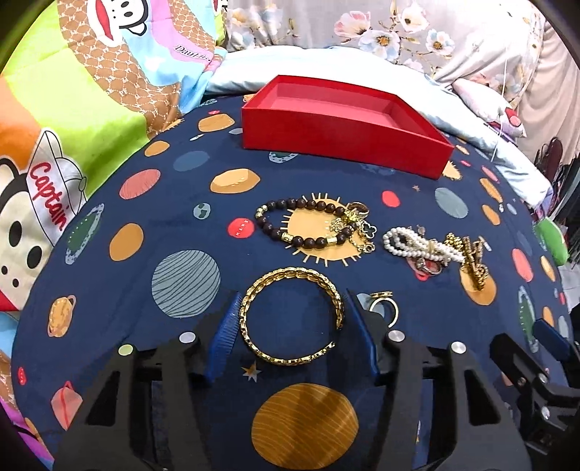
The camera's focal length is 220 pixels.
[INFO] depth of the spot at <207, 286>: 0.129 meters
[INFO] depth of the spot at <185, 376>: 0.052 meters
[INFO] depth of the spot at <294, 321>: 0.121 meters
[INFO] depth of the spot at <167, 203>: 0.172 meters
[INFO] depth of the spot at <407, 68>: 0.807 meters
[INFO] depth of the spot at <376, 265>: 0.149 meters
